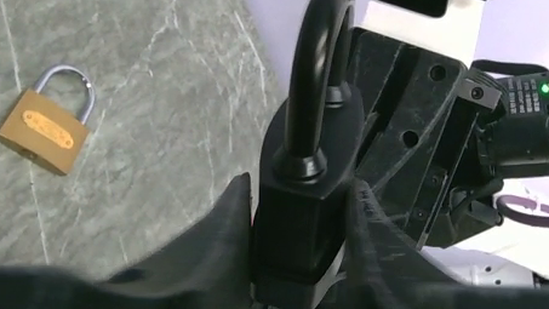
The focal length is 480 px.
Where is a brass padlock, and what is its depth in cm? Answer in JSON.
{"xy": [39, 130], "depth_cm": 40.4}
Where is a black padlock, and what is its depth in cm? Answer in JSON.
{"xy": [314, 132], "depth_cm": 11.3}
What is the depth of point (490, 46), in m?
0.708
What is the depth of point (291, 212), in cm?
11.5
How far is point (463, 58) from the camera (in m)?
0.234
